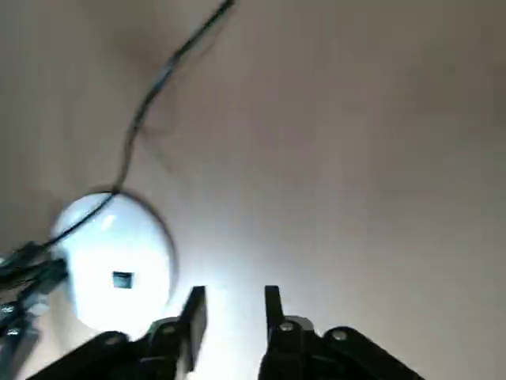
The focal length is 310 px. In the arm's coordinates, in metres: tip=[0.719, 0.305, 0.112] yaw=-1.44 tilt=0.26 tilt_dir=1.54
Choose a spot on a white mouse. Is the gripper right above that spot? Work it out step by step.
White mouse: pixel (118, 256)
Spot straight below the gripper: (277, 246)
Offset right in the picture ≈ -0.152 m
Offset up in the picture ≈ -0.016 m
Picture right, in the arm's axes = (cos(yaw), sin(yaw)) = (cos(-1.44), sin(-1.44)) = (0.130, -0.991)
Picture up, in the arm's axes = (-sin(yaw), cos(yaw)) = (0.991, 0.130)
Move = offset right × picture right + offset up × picture up = -0.152 × (0.130, -0.991) + (-0.016) × (0.991, 0.130) = (-0.036, 0.149) m
New position = tip + move = (0.719, 0.305) + (-0.036, 0.149) = (0.683, 0.454) m
Length of the move = √((-0.036)² + 0.149²) = 0.153 m
Lined up (within 0.02 m)? 0.153 ≥ 0.02, so no
